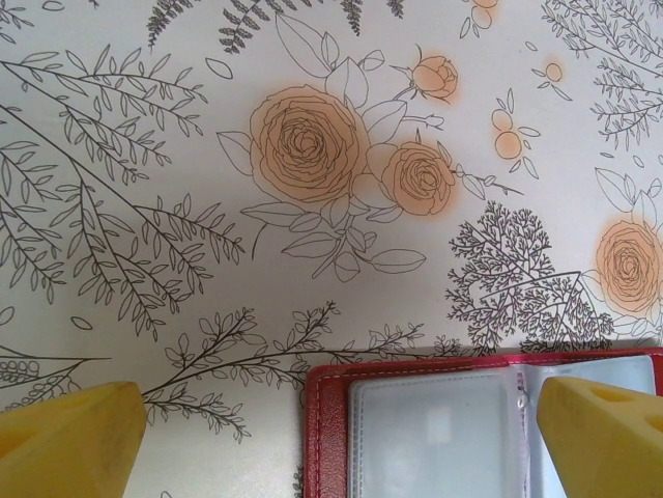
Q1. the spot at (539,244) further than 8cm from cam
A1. Yes.

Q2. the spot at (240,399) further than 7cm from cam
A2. Yes.

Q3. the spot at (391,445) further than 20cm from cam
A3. No.

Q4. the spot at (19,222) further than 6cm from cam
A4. Yes.

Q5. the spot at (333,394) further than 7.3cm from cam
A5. Yes.

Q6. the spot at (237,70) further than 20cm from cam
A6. No.

